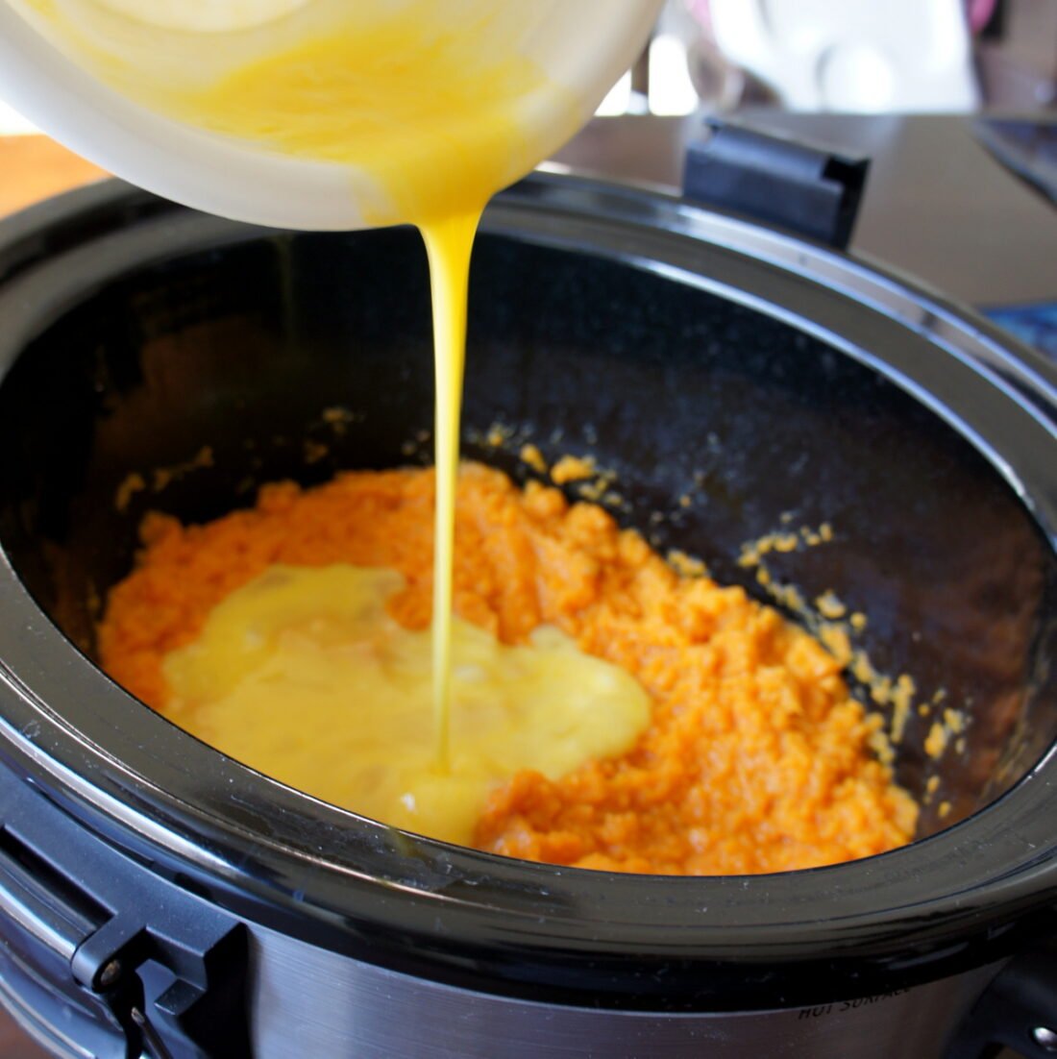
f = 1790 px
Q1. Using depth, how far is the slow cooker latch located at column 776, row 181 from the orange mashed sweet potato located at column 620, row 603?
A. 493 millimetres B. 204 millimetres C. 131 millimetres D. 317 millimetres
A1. C

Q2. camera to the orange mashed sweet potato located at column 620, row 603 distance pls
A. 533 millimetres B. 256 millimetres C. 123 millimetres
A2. A

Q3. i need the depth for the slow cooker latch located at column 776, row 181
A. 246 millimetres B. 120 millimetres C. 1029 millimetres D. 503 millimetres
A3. D

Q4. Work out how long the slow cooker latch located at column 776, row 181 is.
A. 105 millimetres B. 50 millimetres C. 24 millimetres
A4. B

